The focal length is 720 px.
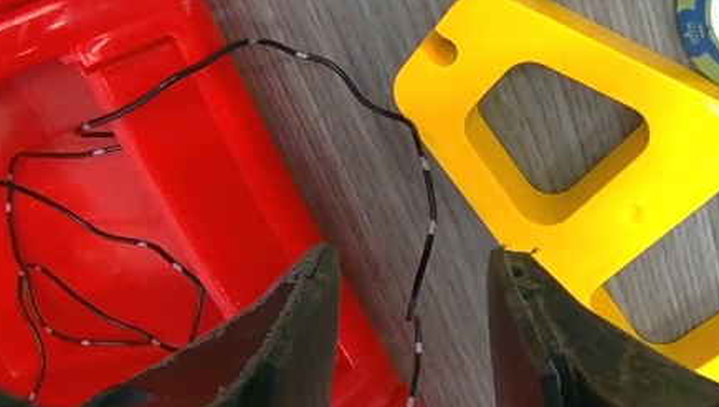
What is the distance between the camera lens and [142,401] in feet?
0.24

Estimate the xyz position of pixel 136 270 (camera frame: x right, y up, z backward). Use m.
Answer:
(-0.070, -0.021, -0.237)

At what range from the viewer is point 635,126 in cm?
16.2

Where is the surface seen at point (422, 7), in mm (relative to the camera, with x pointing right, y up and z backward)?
(15, 46, -165)

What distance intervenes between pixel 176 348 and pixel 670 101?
175mm

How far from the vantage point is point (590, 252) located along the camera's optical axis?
16.5cm

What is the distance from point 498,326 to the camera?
12.7 centimetres

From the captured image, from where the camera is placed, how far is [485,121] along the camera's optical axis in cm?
17.1

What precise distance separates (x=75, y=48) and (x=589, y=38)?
101 millimetres

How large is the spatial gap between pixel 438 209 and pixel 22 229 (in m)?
0.14

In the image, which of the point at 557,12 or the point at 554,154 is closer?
the point at 557,12

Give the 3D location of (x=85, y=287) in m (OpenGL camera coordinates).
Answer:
(-0.089, -0.027, -0.248)

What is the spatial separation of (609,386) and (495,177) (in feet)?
0.31

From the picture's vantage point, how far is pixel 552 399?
7.7 cm

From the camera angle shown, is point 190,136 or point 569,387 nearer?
point 569,387

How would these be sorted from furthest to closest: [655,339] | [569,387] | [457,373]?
[457,373]
[655,339]
[569,387]

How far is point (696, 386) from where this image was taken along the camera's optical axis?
0.240 ft

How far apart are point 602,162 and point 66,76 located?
0.14m

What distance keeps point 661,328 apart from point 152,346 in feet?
0.53

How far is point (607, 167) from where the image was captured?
0.16 metres

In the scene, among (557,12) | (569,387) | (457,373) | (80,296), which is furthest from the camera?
(80,296)

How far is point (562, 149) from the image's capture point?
17.1cm

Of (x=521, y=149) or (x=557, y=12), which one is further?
(x=521, y=149)
